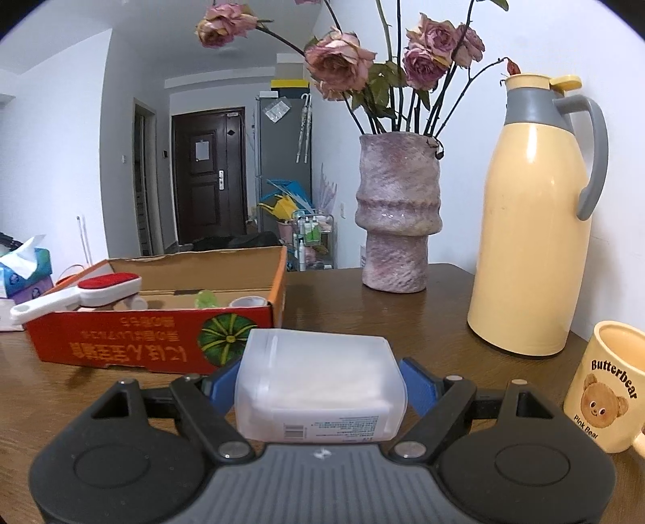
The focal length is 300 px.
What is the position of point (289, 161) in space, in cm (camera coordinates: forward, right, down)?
(280.8, -35.0, -130.6)

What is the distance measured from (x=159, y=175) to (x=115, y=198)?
1445 mm

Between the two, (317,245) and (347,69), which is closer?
(347,69)

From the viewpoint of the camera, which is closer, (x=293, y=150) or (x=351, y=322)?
(x=351, y=322)

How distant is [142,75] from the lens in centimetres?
246.9

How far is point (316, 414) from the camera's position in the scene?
4.38 inches

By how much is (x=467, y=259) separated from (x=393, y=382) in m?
0.666

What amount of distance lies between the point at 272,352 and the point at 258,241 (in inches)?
57.52

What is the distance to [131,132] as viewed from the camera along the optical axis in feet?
8.400

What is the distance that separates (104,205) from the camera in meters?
2.154

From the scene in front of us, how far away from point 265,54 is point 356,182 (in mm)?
3162

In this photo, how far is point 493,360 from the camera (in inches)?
11.09

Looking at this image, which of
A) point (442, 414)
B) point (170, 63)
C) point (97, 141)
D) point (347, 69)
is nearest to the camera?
point (442, 414)

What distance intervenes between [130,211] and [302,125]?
210.0cm

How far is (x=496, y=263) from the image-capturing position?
0.293 m

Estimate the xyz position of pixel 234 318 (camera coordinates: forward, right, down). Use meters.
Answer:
(0.246, -0.076, 0.023)

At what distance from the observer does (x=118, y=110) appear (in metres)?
2.115

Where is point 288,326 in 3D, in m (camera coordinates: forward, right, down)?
(0.369, -0.044, 0.044)

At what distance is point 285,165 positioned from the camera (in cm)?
281.7

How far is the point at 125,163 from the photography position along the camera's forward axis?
2525mm

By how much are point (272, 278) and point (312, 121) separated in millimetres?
2743

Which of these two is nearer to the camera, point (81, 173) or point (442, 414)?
point (442, 414)

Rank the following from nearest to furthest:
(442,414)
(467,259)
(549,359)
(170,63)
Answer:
(442,414), (549,359), (467,259), (170,63)
